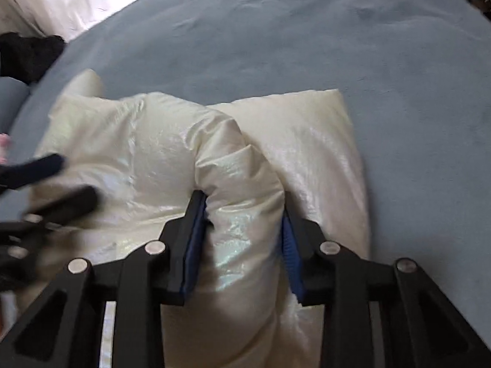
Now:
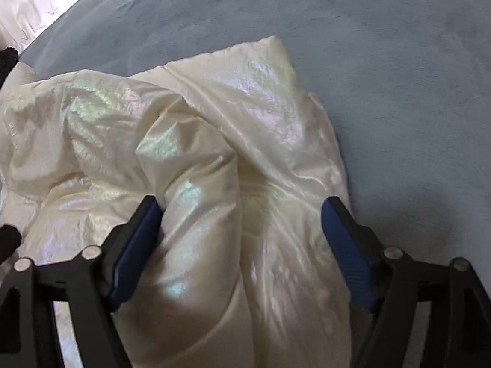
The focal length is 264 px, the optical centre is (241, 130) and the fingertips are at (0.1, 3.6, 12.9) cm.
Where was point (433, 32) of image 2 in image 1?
[469, 122]
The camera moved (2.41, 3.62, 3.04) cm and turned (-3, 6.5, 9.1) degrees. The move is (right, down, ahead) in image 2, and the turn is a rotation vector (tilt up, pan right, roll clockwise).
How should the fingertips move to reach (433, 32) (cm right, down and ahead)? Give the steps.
In image 1: (469, 122)
Lens distortion: too large to triangulate
Depth ≈ 18.0 cm
Right of the camera ≈ 17.5 cm
Down from the camera ≈ -8.9 cm
Offset = (right, down, depth) - fingertips = (17.5, -8.9, 18.0) - (0.1, 3.6, 12.9) = (17.4, -12.5, 5.1) cm
Between the fingers? no
